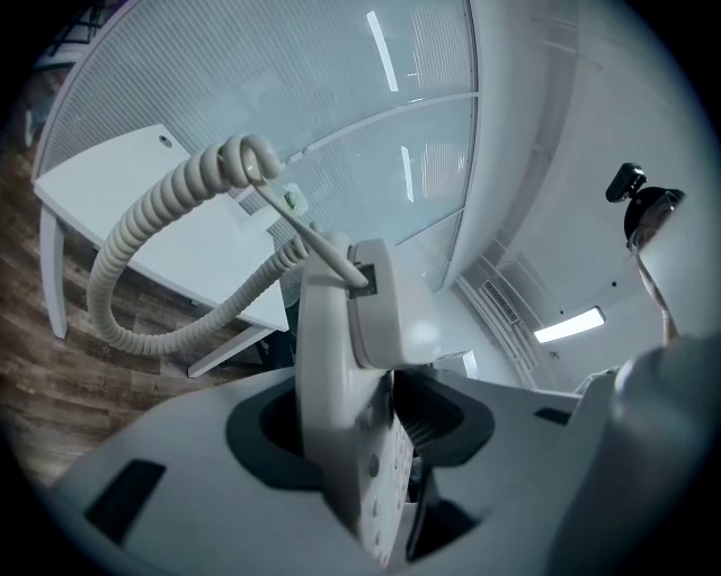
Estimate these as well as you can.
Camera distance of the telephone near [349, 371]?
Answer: 55 millimeters
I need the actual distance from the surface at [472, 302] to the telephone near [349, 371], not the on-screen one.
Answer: 3532 millimeters
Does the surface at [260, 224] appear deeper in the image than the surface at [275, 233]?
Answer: no
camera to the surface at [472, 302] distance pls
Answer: 2881 millimeters
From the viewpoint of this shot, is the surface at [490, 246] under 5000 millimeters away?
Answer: yes
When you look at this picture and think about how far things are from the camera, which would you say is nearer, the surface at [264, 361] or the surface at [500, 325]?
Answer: the surface at [264, 361]
